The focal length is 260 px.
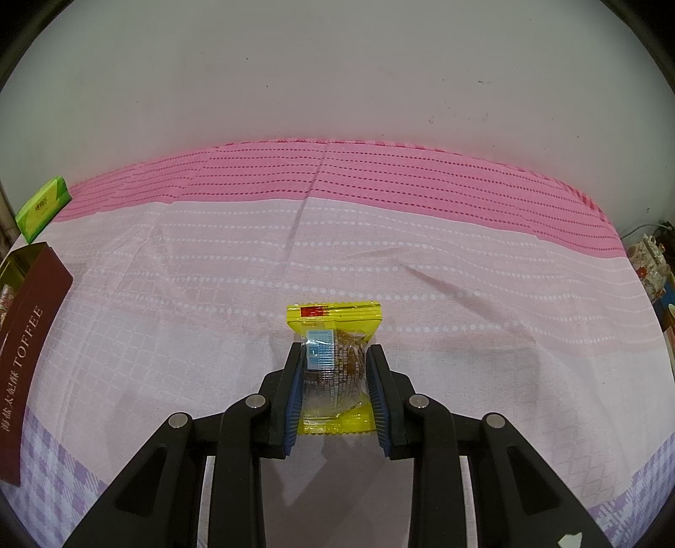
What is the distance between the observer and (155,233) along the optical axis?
19.1 cm

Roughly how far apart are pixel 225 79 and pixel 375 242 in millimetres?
303

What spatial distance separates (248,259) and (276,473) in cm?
13.2

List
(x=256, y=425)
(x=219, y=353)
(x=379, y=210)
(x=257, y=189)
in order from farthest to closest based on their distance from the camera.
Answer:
(x=257, y=189)
(x=379, y=210)
(x=219, y=353)
(x=256, y=425)

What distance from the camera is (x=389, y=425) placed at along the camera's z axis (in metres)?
0.070

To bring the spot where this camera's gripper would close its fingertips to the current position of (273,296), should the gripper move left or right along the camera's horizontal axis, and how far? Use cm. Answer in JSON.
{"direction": "left", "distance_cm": 3.7}

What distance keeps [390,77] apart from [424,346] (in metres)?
0.303

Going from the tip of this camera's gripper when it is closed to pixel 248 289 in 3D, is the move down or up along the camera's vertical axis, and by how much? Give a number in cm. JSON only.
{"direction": "up", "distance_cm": 3.5}

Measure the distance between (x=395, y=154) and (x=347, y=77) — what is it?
0.118 metres

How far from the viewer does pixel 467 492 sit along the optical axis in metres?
0.081

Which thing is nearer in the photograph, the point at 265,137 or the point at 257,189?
the point at 257,189

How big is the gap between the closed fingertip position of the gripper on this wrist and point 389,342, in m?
0.028

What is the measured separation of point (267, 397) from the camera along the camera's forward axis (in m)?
0.079

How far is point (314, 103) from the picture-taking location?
0.881ft

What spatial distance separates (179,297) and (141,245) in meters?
0.089

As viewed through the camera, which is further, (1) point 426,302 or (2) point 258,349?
(1) point 426,302

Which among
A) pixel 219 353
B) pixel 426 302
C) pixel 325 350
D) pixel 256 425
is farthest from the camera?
pixel 426 302

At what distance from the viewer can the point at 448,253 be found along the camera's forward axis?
0.177 meters

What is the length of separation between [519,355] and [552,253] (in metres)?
0.139

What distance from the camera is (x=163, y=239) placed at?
186mm

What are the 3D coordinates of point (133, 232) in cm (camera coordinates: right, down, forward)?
(-19.8, -5.3, 19.4)

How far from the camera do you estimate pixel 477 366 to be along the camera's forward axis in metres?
0.122

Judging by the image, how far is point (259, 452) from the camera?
0.204 feet

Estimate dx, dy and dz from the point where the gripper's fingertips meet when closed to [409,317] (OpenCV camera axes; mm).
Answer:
(41, -19, 13)

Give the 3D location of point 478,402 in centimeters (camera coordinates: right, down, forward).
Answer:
(7.3, 5.9, 10.9)

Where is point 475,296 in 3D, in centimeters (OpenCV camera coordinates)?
(8.9, 0.6, 14.9)

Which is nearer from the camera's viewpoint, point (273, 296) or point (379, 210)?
point (273, 296)
